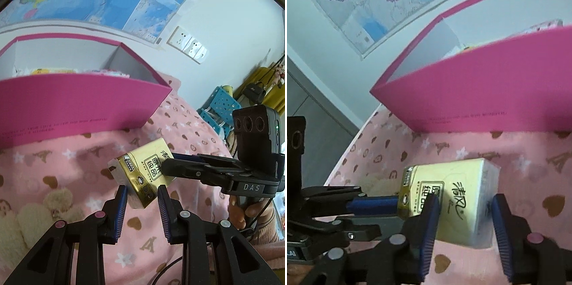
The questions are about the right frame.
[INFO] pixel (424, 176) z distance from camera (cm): 13.9
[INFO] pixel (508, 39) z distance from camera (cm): 11.9
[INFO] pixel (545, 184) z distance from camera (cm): 14.7
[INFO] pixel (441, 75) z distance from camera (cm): 18.5
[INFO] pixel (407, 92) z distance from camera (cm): 24.3
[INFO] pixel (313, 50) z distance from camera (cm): 94.2
